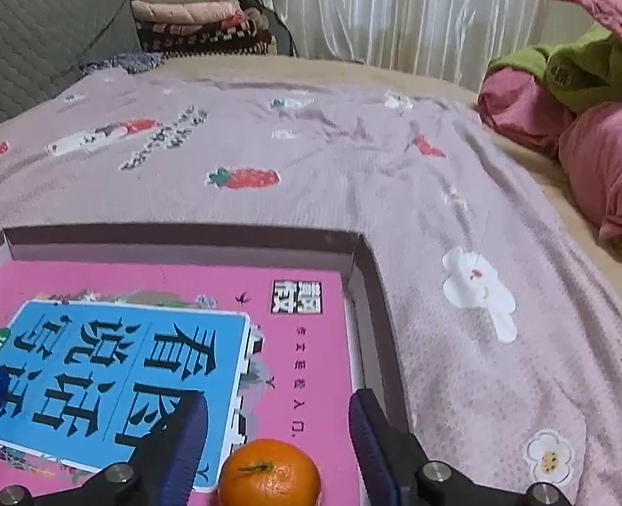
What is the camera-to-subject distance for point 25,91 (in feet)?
2.60

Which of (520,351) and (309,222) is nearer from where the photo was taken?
(520,351)

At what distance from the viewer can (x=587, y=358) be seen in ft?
0.70

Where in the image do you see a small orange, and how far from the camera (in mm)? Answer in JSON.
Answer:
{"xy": [270, 479], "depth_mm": 109}

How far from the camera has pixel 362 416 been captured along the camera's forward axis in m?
0.10

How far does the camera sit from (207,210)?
338 mm

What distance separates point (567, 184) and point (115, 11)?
1.69 meters

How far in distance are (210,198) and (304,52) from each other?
7.784ft

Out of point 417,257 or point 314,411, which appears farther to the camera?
point 417,257

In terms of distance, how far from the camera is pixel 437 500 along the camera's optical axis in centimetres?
6.2

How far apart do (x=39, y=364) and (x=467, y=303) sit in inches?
10.99

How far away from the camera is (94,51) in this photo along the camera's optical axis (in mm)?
1123

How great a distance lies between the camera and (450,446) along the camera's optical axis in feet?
0.50

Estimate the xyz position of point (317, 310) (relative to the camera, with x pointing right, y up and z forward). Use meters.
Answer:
(0.004, -0.035, 0.228)

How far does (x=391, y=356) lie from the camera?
6.71 inches

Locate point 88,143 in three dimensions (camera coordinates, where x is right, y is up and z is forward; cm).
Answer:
(-31.2, 16.7, 46.2)

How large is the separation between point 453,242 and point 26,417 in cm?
33.7

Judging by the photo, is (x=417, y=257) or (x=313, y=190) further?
(x=313, y=190)
